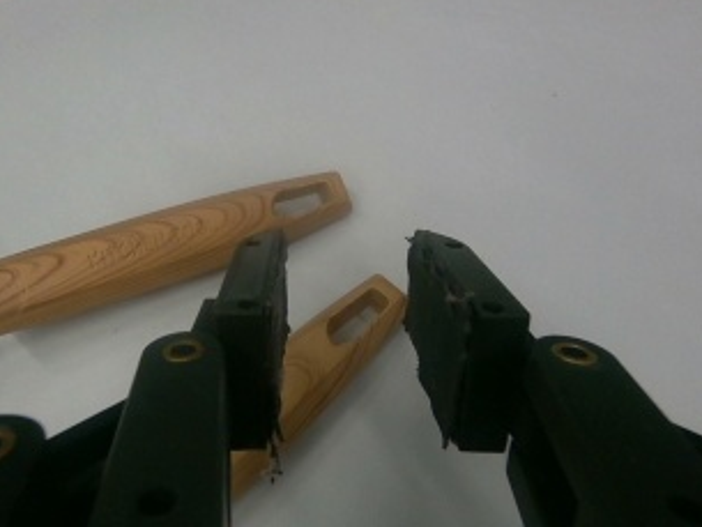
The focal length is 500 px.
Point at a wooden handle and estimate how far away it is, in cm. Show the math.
Location: (139, 256)
Edges: (142, 217), (162, 284)
Size in pixels = √((162 - 142)² + (284 - 217)²) = 70 px
Physical size ≈ 2.1 cm
Distance = focal length · physical size / size in pixels = 500 · 2.1 / 70 = 15.0 cm
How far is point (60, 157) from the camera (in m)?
0.197
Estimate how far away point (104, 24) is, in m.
0.238
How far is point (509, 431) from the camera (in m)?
0.075
